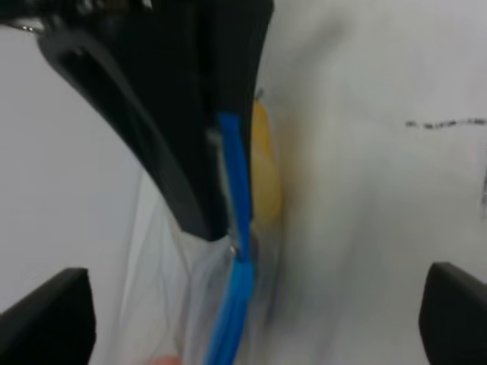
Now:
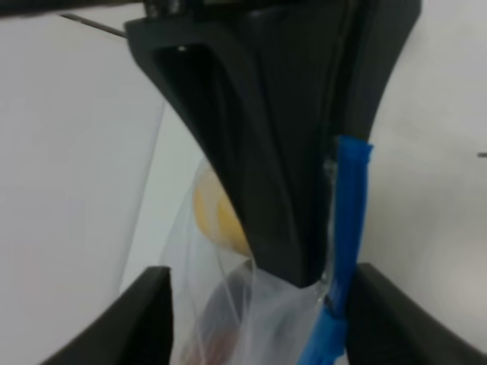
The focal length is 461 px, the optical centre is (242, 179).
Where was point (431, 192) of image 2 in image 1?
[371, 160]
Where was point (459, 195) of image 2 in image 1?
[394, 161]
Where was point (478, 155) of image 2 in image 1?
[407, 122]
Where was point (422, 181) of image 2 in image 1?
[363, 151]
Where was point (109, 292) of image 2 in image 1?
[110, 285]
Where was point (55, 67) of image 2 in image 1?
[41, 76]
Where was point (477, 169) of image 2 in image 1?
[407, 135]
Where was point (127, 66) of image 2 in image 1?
hidden
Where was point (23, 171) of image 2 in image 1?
[19, 177]
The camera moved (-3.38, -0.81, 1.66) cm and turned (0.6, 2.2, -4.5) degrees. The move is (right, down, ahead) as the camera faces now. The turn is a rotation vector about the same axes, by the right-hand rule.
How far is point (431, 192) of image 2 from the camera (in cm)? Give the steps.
Same point in image 1: (371, 160)
Lens distortion: small
With the camera's turn undone = (371, 160) rotated by (-0.6, -2.2, 4.5) degrees = (353, 174)
Parallax in x = 353 − 431 = -78 px
Pixels from centre = 353 − 242 = 111 px
Depth = (focal length × move right − pixels from centre × move ahead) ÷ parallax = (461 × (-3.38) − 111 × 1.66) ÷ (-78) = (-1558.18 − 184.26) ÷ (-78) = -1742.44 ÷ (-78) = 22.3 cm
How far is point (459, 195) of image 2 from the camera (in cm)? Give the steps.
Same point in image 1: (394, 161)
Lens distortion: small
With the camera's turn undone = (394, 161) rotated by (-0.6, -2.2, 4.5) degrees = (375, 177)
Parallax in x = 375 − 459 = -84 px
Pixels from centre = 375 − 242 = 133 px
Depth = (focal length × move right − pixels from centre × move ahead) ÷ parallax = (461 × (-3.38) − 133 × 1.66) ÷ (-84) = (-1558.18 − 220.78) ÷ (-84) = -1778.96 ÷ (-84) = 21.2 cm
